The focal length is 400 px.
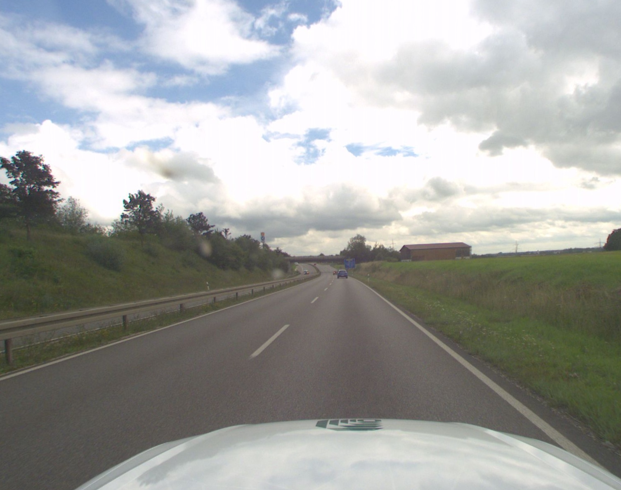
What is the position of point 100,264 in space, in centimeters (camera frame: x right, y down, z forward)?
(-1996, 197, 4021)

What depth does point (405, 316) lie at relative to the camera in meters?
12.4

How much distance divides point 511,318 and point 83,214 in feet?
192

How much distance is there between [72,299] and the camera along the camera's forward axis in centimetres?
2979

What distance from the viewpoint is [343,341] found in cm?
843

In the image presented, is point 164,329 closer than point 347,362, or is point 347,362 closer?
point 347,362

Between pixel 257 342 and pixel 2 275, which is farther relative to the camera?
pixel 2 275

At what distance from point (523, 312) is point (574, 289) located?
5.23 ft

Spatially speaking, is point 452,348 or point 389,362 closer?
point 389,362

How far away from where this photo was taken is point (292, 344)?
8.20m

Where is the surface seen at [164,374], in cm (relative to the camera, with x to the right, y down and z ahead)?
(-220, 197, 624)

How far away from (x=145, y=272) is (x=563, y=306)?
144 feet

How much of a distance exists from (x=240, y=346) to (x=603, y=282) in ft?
34.5

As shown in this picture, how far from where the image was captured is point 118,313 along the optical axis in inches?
436

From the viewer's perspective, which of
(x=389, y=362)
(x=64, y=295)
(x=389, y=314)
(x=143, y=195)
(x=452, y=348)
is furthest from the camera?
(x=143, y=195)

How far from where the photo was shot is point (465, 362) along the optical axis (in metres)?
6.17

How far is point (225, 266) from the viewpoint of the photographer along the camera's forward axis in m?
77.4

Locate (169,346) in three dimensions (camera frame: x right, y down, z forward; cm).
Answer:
(-295, 215, 868)

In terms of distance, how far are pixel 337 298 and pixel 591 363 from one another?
15.5 metres

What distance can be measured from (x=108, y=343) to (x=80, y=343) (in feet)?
3.24

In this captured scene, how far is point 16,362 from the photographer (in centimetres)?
789

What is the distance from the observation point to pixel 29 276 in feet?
97.4

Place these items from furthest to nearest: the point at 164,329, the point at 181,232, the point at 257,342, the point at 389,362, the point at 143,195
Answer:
the point at 181,232, the point at 143,195, the point at 164,329, the point at 257,342, the point at 389,362
